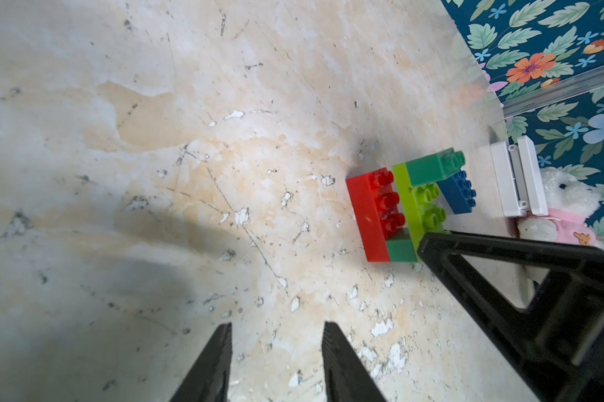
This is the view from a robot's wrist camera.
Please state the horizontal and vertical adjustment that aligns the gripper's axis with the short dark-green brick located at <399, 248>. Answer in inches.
3.4 right / 1.1 down
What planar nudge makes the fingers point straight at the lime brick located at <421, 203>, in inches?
3.8 right / 0.2 up
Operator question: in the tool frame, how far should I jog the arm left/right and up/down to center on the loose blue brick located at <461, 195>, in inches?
8.8 right / 2.2 down
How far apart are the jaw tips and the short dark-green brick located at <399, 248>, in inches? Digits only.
4.8
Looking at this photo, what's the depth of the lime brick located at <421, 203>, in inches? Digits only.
6.8
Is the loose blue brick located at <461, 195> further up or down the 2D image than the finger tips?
up
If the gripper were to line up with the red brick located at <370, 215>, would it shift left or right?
right
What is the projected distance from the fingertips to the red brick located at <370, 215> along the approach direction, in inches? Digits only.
3.9
